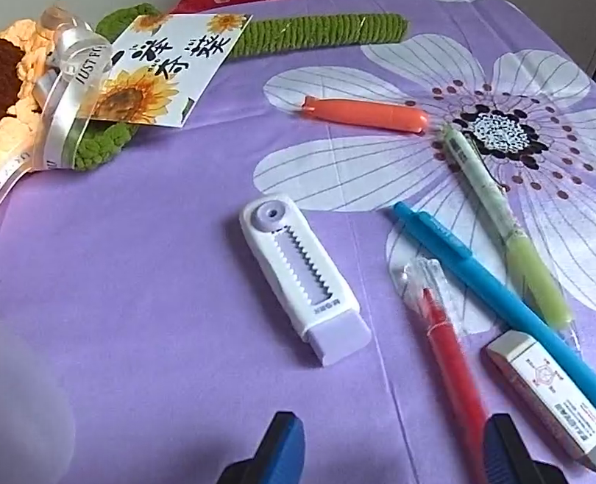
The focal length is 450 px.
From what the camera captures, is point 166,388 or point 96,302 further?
point 96,302

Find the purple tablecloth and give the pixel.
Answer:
(162,301)

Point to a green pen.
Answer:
(509,231)

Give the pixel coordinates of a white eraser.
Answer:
[553,400]

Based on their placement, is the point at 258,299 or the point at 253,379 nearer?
the point at 253,379

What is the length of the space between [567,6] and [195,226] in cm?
70.7

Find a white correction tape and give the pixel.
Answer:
[302, 279]

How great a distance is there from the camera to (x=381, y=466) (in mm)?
135

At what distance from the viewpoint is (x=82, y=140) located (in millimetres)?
215

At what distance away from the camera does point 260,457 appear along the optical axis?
9.2 cm

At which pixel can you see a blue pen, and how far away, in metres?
(515, 315), 0.157 metres

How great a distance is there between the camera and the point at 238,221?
8.10 inches

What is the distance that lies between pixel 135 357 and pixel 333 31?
23.3 cm

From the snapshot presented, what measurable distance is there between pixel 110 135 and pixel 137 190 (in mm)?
35

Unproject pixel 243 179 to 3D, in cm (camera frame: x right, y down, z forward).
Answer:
(-2.8, -3.1, 22.1)

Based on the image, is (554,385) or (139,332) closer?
(554,385)

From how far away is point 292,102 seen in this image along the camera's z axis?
25.6 cm

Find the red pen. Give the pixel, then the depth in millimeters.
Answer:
(449,345), 154 millimeters

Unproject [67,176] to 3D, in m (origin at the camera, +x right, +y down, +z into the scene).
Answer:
(-0.137, -0.042, 0.239)

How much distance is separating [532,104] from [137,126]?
0.233 m

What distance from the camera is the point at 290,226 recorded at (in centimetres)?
18.2

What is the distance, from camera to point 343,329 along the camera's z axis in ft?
0.514

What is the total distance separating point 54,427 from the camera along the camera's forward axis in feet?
0.495
